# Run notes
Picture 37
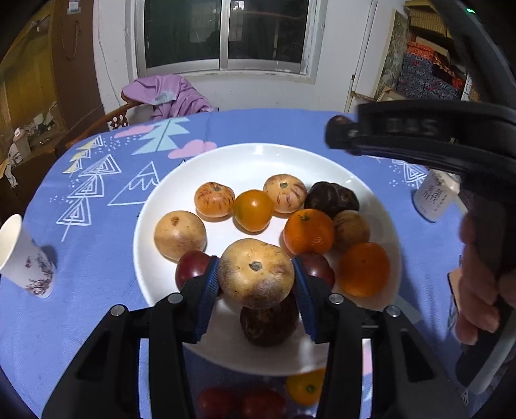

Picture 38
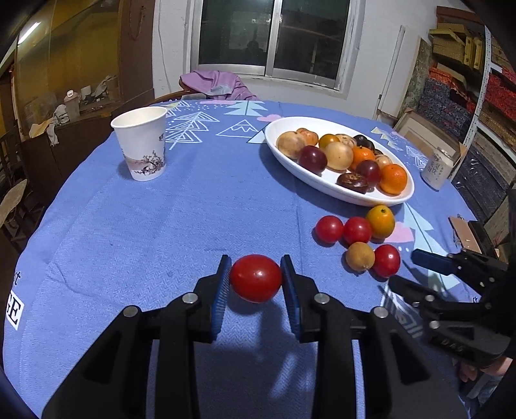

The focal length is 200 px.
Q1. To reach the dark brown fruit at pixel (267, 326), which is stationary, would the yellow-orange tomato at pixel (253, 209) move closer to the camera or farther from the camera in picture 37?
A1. Closer

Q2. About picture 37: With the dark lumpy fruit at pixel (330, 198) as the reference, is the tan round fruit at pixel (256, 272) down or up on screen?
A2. Down

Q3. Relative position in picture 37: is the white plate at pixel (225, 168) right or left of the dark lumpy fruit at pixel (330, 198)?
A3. Left

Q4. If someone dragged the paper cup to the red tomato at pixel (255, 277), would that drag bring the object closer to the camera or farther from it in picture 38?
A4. Closer

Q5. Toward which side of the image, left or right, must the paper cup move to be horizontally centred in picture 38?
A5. Right

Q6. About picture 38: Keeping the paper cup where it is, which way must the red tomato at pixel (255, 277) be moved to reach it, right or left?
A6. Left

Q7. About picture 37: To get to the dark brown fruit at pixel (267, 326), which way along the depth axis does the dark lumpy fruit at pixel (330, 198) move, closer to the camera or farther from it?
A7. Closer

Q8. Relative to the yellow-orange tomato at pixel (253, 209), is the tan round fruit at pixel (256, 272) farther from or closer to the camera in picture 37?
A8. Closer

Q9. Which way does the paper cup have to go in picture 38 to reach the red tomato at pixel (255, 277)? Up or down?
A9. Down

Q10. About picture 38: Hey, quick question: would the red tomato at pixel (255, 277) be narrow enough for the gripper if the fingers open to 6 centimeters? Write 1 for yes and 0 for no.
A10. 1

